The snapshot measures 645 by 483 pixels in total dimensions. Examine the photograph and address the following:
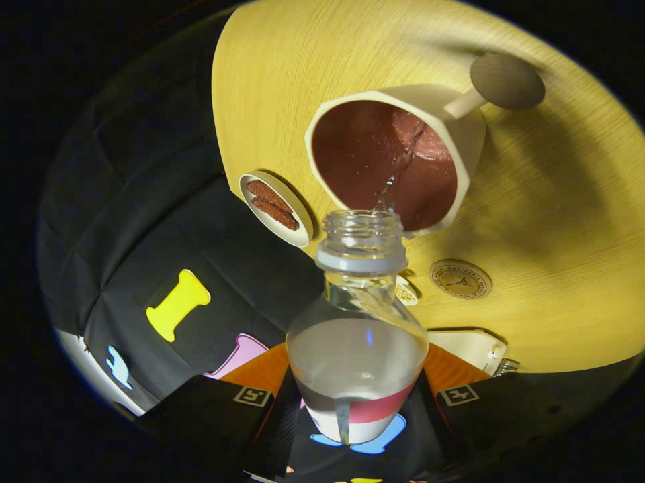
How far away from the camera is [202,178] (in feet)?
2.607

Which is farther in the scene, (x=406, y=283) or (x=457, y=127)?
(x=406, y=283)

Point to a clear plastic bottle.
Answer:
(357, 335)

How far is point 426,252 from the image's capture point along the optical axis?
274 millimetres

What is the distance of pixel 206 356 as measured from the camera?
0.555m

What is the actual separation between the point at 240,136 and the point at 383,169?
33.6cm

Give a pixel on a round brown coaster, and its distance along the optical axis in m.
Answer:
(461, 278), 0.257 m

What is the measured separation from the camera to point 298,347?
88 millimetres

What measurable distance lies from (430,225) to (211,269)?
735 mm

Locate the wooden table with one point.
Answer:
(568, 221)

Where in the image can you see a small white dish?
(299,228)

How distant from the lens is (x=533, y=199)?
12.1 centimetres

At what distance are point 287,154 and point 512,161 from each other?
0.969 ft

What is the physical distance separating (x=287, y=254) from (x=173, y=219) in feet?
1.781

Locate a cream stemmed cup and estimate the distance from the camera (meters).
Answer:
[440, 117], 0.062 meters

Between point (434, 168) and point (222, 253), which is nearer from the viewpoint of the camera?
point (434, 168)

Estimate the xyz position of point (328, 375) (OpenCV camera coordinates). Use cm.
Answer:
(0.0, 6.3, 7.6)

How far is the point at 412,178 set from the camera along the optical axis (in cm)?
14.5

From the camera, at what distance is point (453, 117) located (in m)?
0.066

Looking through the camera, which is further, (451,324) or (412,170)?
(451,324)

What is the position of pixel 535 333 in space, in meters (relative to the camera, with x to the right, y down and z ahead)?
(0.376, 0.193, 0.219)

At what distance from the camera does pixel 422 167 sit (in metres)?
0.149
